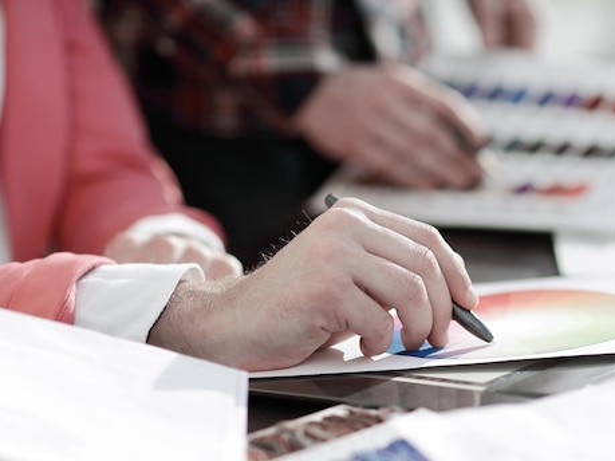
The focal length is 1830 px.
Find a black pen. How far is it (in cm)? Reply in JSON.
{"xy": [456, 307], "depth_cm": 99.8}
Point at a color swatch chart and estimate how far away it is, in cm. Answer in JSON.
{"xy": [570, 142], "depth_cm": 147.1}
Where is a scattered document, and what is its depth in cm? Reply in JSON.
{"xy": [536, 324], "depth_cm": 103.8}
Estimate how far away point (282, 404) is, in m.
0.948
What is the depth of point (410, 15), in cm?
184.9
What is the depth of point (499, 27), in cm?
184.2
